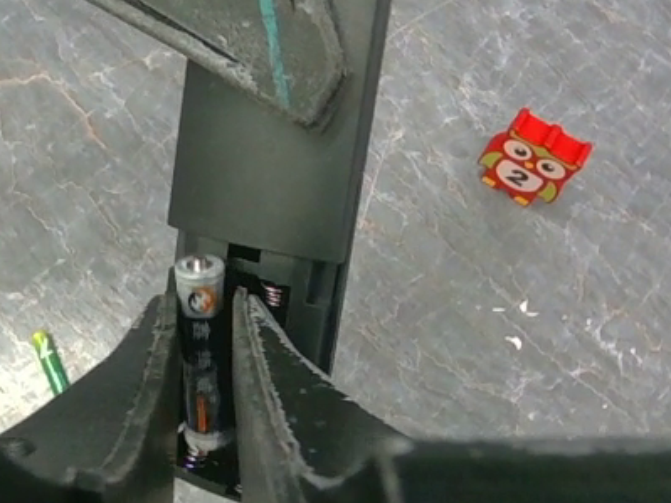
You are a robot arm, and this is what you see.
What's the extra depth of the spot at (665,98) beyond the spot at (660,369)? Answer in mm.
79

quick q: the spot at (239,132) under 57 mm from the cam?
no

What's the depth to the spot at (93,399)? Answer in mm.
87

